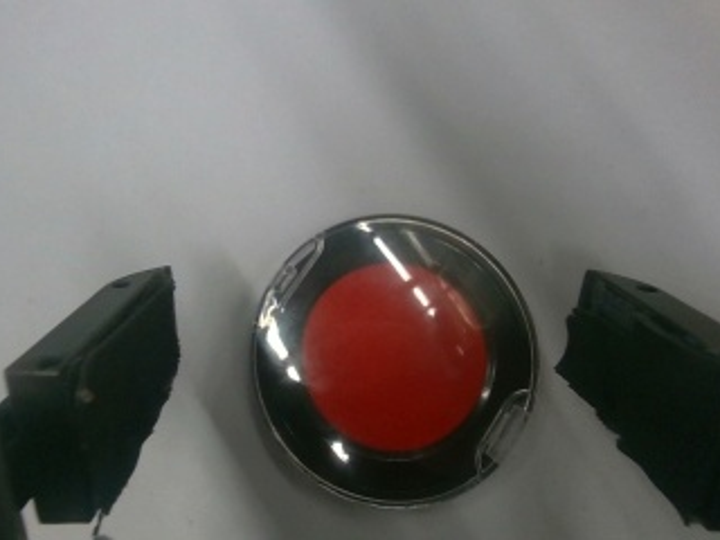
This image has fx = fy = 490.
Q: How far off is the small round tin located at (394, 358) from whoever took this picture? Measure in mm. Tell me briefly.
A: That's 106mm.
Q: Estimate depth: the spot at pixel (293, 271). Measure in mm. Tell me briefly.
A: Close to 108mm.
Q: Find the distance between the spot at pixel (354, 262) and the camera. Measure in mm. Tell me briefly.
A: Approximately 109mm.
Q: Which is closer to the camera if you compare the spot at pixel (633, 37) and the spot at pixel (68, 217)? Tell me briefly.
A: The spot at pixel (68, 217), I think.
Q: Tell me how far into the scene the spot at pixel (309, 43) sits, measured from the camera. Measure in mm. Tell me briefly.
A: Estimated at 126mm.
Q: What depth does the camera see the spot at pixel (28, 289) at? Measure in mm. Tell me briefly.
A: 109mm from the camera.
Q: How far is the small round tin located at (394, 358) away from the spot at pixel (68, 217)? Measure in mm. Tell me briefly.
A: My estimate is 84mm.
